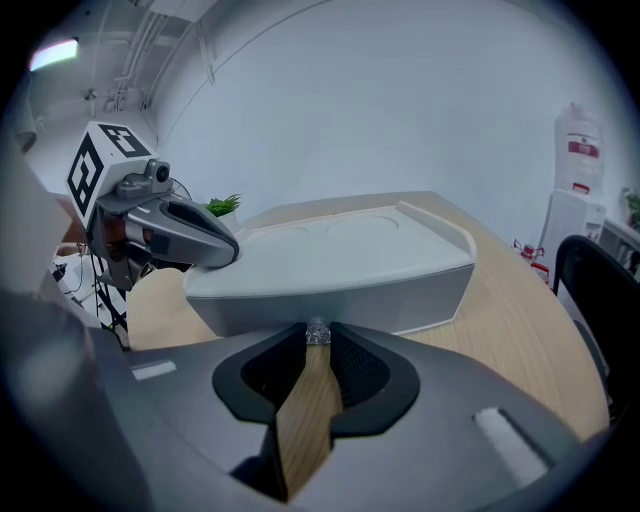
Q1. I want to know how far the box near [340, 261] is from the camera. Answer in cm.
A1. Approx. 10.9 cm

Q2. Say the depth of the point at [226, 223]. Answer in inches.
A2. Approx. 16.3 in

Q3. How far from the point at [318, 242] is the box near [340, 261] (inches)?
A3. Approx. 1.8 in

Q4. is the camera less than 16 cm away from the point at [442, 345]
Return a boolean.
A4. True

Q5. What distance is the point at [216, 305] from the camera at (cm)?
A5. Approx. 10.8 cm

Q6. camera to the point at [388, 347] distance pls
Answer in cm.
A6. Approx. 6.5 cm

